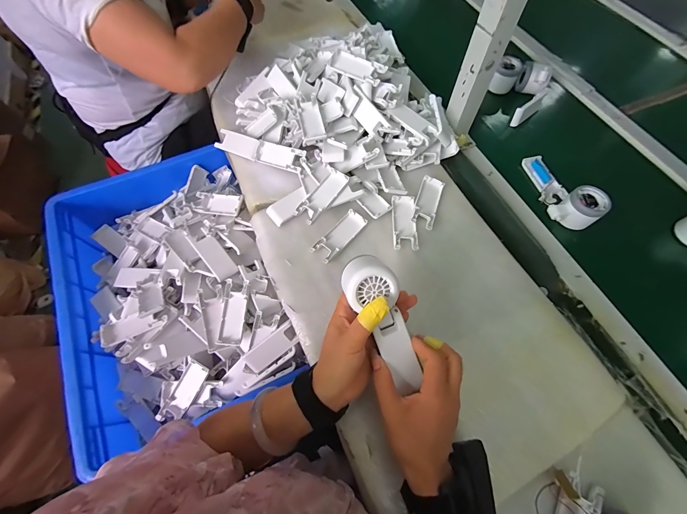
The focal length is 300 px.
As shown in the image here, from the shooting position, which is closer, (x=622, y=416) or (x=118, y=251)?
(x=622, y=416)

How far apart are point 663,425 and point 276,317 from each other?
54.4cm

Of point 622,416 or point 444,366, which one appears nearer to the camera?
point 444,366

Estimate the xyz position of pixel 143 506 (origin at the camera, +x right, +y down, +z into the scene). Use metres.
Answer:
(-0.133, 0.166, 0.198)

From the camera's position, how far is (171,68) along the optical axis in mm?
509

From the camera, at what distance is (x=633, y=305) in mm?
564

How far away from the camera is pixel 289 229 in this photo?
49.8cm

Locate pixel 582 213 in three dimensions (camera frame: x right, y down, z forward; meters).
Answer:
(0.391, -0.072, 0.488)

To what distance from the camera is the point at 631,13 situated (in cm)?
80.8

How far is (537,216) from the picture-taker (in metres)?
0.52

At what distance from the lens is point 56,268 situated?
0.52 meters

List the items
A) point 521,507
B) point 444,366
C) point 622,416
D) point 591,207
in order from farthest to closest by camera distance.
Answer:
point 591,207 → point 622,416 → point 521,507 → point 444,366

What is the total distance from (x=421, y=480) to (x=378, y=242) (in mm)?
316

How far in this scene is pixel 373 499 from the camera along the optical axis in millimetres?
345

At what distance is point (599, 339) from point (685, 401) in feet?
0.38

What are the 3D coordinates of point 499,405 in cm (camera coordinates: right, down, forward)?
(20.0, 19.0, 38.2)

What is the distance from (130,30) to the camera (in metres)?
0.46

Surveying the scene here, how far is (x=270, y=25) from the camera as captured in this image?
0.79 m

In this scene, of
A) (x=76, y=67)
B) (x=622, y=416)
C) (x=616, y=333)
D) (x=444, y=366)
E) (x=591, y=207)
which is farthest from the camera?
(x=76, y=67)

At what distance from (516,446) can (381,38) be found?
0.84 meters

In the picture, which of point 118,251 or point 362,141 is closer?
point 362,141

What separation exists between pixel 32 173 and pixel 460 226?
172.6 centimetres

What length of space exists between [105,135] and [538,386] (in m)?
1.00
